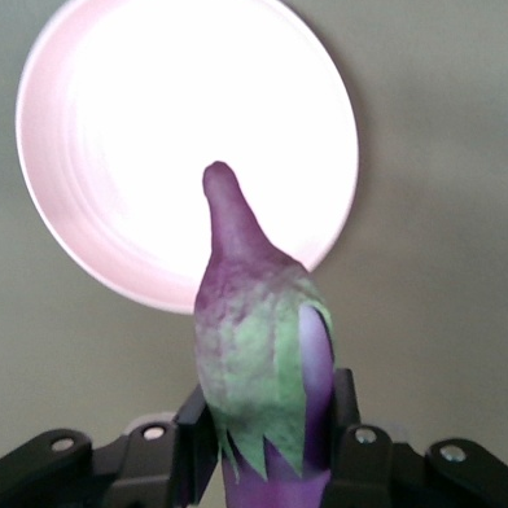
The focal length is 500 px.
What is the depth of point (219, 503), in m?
0.402
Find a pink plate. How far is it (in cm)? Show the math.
Position in the image: (173, 69)
Edge pixels: (29, 187), (339, 75)
Size in the image = √((339 − 29)² + (187 − 75)²) = 330 px
Real size ≈ 19.7 cm
Distance from the camera = focal length × real size ÷ size in the image = 500 × 19.7 ÷ 330 = 29.8 cm
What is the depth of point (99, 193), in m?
0.318
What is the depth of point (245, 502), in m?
0.126
